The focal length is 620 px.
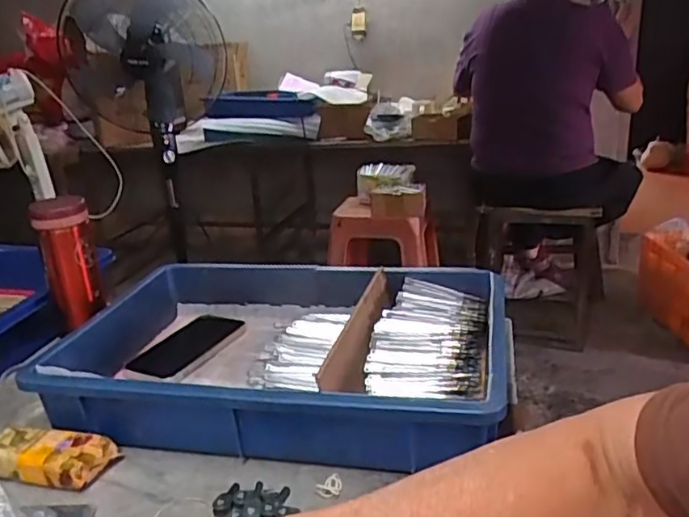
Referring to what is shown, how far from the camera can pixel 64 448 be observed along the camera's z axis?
1.678ft

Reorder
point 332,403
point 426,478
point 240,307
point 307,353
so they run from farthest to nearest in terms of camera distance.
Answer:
point 240,307
point 307,353
point 332,403
point 426,478

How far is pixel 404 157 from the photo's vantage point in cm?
185.5

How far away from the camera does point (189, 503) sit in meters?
0.488

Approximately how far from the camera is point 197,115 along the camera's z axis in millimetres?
2097

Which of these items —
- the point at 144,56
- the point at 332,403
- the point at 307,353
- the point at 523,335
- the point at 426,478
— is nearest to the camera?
the point at 426,478

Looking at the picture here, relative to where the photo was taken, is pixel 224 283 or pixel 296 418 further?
pixel 224 283

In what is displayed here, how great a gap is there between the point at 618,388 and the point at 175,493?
1.409 meters

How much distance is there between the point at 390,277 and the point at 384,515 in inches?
16.13

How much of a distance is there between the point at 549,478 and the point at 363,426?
0.188 metres

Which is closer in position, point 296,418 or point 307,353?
point 296,418

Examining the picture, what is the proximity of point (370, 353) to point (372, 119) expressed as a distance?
1.370 metres

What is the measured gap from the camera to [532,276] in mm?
2112

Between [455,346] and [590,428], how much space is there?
26.3cm

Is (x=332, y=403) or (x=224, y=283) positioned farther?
(x=224, y=283)

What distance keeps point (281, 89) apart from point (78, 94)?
61.9cm

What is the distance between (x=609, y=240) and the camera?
2116mm

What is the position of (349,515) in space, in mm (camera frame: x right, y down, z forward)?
(2, 130, 311)

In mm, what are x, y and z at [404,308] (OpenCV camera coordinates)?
(62, 52, 640)

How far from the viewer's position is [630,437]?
0.317m

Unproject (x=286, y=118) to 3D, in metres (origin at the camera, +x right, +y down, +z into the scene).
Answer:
(-0.187, -0.450, 1.974)

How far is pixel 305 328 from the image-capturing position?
26.36 inches

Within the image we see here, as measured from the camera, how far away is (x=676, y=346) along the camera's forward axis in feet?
6.105
